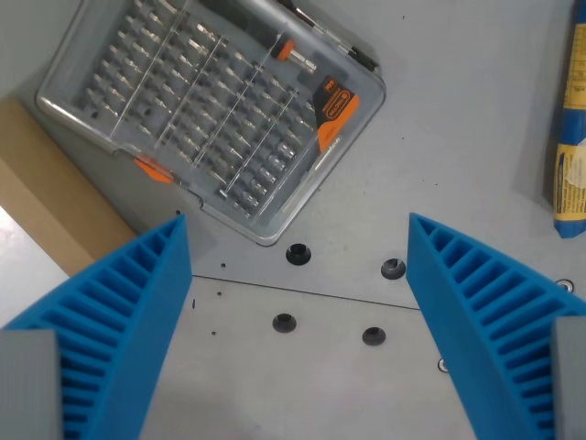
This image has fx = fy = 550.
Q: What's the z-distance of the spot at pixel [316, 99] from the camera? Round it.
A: ~33 cm
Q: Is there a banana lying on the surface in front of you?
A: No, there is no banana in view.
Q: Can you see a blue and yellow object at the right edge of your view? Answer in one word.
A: Yes
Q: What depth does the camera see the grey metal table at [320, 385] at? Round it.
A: ~45 cm
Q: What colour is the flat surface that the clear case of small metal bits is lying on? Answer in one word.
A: Grey
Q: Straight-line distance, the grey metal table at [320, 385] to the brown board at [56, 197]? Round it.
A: ~25 cm
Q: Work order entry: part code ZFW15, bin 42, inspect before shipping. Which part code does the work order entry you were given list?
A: Part code ZFW15
